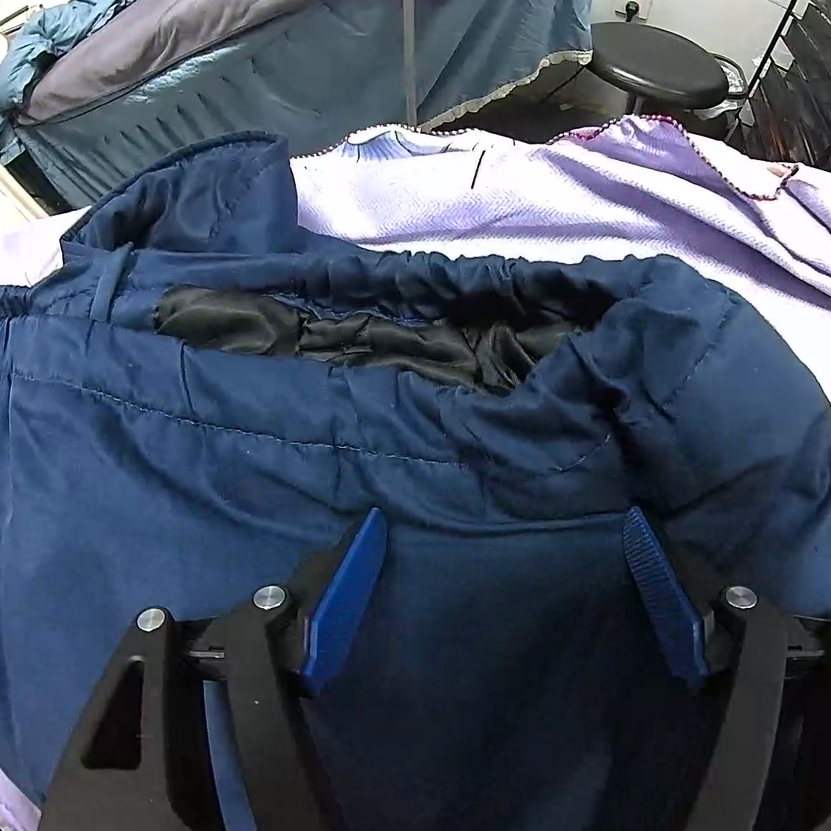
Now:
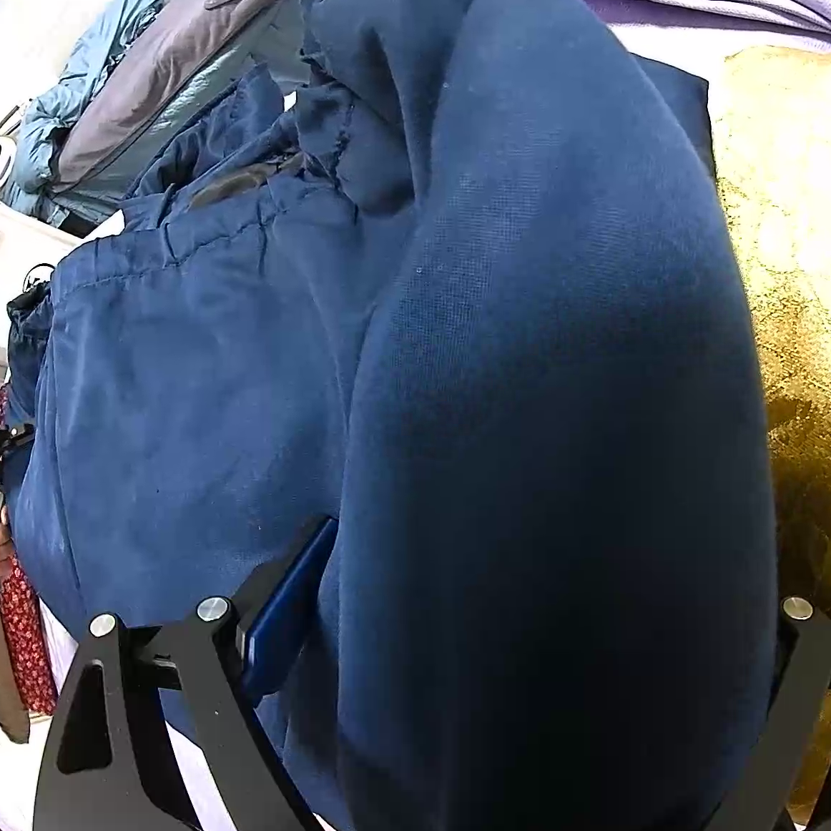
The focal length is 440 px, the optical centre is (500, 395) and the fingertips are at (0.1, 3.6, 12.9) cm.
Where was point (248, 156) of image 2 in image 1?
[254, 278]
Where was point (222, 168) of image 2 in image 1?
[209, 271]
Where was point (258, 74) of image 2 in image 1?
[277, 154]
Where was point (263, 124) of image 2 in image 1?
[274, 238]
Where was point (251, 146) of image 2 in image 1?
[260, 266]
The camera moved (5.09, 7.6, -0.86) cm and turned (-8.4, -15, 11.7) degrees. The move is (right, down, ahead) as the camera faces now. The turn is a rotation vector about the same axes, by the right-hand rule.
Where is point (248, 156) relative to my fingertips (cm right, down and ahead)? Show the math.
Match in image 1: (254, 278)
Lens distortion: too large to triangulate
Depth ~ 17.9 cm
Right of the camera ~ -13.3 cm
Down from the camera ~ -12.6 cm
From the fingertips = (right, down, depth) - fingertips = (-13.3, -12.6, 17.9) - (0.1, 3.6, 12.9) = (-13.4, -16.2, 5.0) cm
Would closing now pinch that exact spot? no
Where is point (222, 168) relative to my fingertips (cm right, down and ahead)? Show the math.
Match in image 1: (209, 271)
Lens distortion: too large to triangulate
Depth ~ 18.3 cm
Right of the camera ~ -15.4 cm
Down from the camera ~ -12.5 cm
From the fingertips = (right, down, depth) - fingertips = (-15.4, -12.5, 18.3) - (0.1, 3.6, 12.9) = (-15.5, -16.1, 5.4) cm
Would closing now pinch that exact spot? no
